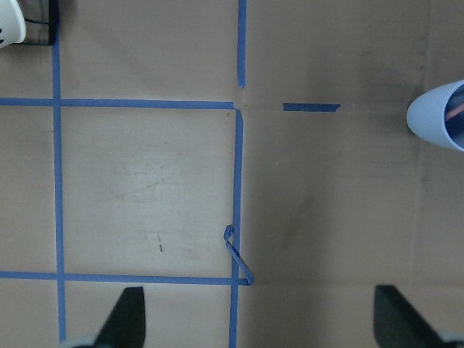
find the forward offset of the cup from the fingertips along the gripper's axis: 31 centimeters
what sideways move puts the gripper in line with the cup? 27 centimeters right
